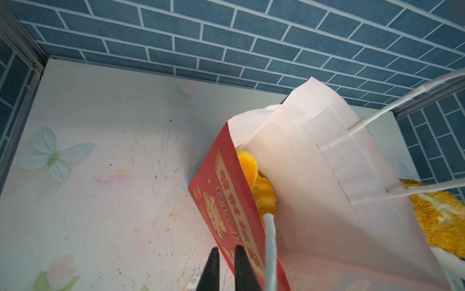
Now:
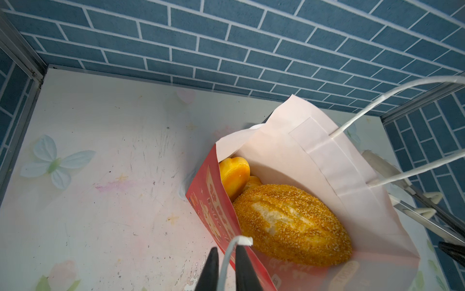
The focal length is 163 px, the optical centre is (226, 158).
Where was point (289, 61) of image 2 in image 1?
[298, 50]
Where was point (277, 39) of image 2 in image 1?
[286, 25]
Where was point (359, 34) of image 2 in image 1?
[375, 18]
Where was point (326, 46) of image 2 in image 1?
[338, 33]
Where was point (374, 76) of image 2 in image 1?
[389, 66]
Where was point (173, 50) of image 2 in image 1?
[176, 39]
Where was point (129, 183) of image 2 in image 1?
[131, 177]
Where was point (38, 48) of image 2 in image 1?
[38, 38]
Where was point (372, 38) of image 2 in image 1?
[389, 23]
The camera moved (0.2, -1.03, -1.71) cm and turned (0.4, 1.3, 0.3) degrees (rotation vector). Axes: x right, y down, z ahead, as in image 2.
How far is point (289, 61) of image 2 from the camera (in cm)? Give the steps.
Same point in image 1: (298, 50)
Lens distortion: small, but non-square pixels can throw off triangulation
Estimated depth ≈ 42.8 cm
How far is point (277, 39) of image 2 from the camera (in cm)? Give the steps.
Same point in image 1: (286, 25)
Lens distortion: small, but non-square pixels can throw off triangulation
Estimated depth ≈ 37.3 cm
